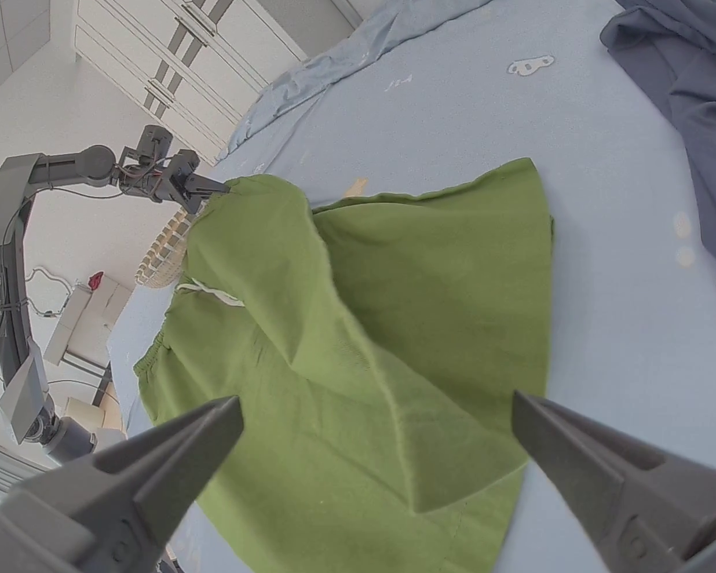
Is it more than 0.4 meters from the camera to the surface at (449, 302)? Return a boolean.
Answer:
False
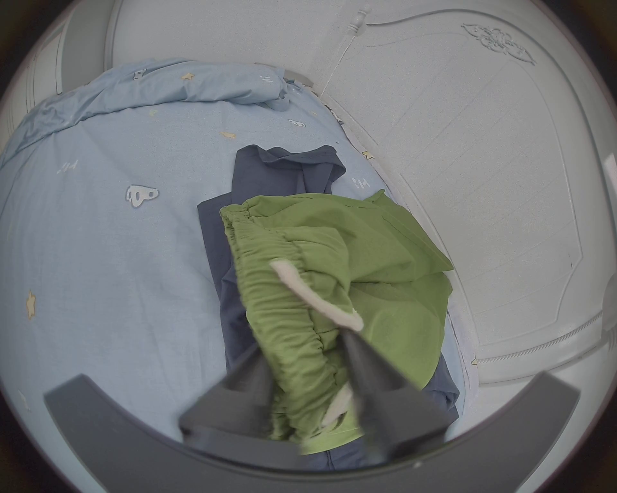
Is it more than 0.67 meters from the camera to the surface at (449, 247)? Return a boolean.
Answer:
False
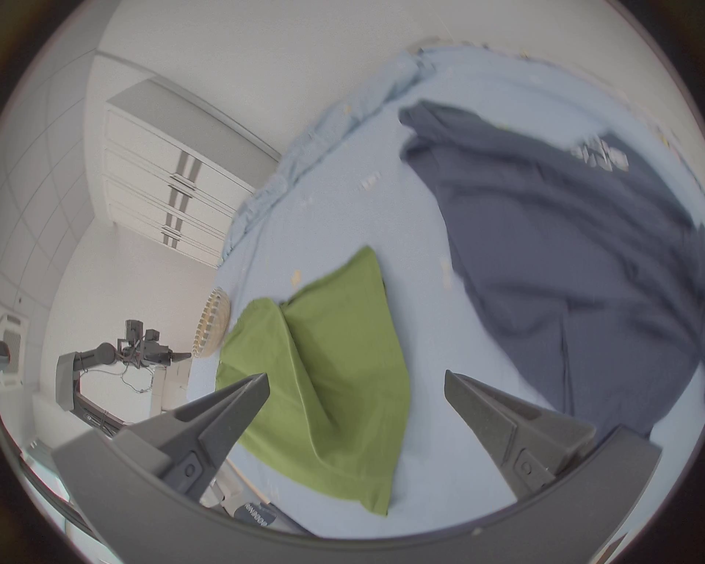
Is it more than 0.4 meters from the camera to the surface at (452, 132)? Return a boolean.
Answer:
False
